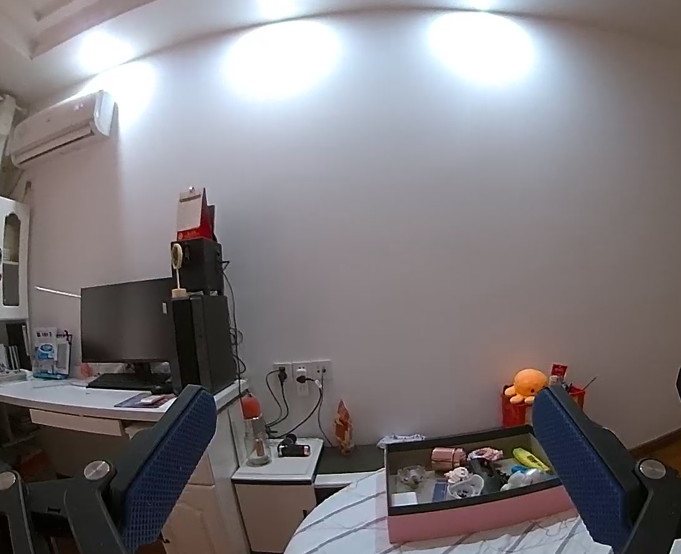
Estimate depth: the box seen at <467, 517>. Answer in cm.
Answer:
About 40.7 cm.
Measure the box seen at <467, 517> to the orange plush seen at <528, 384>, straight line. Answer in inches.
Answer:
43.9 in or so.
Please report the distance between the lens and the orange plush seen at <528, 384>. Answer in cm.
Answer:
135.0 cm from the camera.
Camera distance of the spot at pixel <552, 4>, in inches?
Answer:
About 61.0 in from the camera.
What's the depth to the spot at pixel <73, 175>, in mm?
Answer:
I'd say 1779 mm.
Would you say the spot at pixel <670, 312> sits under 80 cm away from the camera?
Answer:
No.
